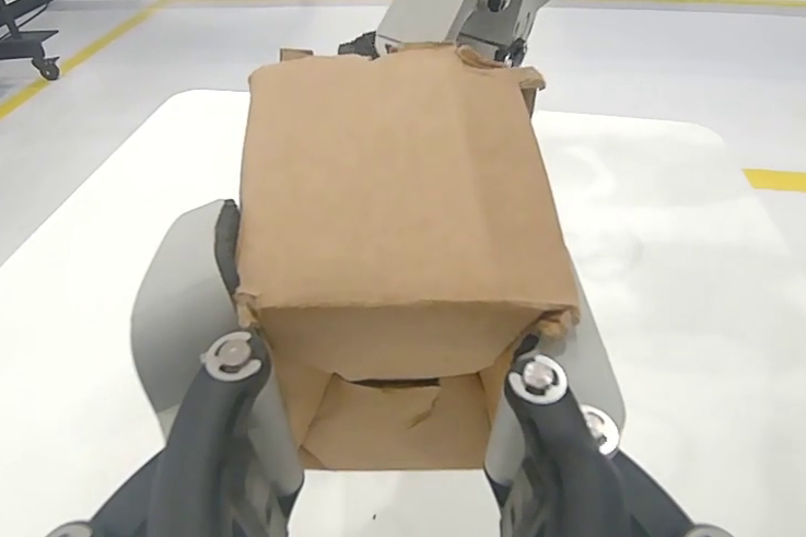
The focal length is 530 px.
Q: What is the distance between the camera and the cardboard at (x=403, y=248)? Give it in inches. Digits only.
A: 4.1
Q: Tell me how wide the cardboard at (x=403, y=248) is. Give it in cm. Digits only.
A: 6.7
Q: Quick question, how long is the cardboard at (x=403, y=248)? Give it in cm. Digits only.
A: 10.6
